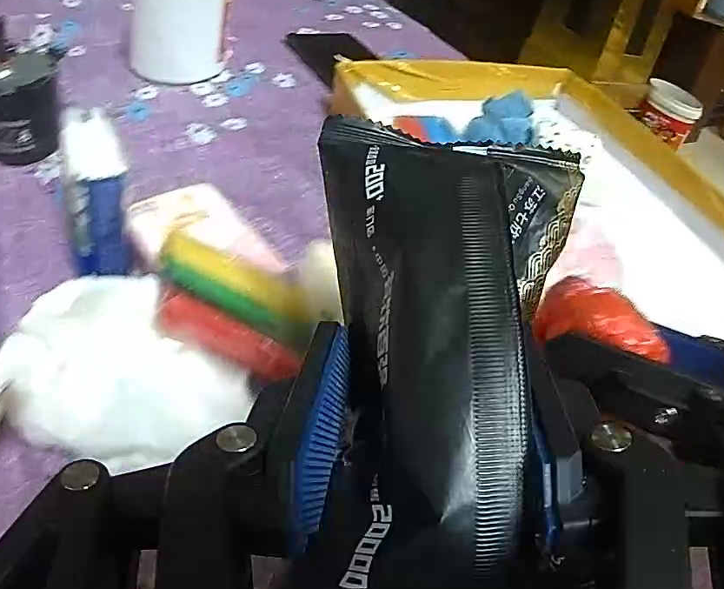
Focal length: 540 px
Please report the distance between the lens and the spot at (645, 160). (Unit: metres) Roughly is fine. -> The camera is 0.38 metres from the spot at (645, 160).
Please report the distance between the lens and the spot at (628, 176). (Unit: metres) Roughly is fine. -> The camera is 0.39 metres from the spot at (628, 176).
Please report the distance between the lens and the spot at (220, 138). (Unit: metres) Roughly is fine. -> The camera is 0.34 metres from the spot at (220, 138).
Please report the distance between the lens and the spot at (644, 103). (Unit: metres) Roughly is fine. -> The camera is 2.12 metres from the spot at (644, 103).
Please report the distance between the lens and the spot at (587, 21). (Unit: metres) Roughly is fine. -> The camera is 1.84 metres from the spot at (587, 21).
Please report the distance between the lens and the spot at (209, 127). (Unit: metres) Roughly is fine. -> The camera is 0.35 metres from the spot at (209, 127).
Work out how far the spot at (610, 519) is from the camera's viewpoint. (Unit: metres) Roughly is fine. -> 0.07 metres from the camera.
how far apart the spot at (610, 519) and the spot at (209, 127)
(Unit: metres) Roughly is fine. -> Looks like 0.35 metres.
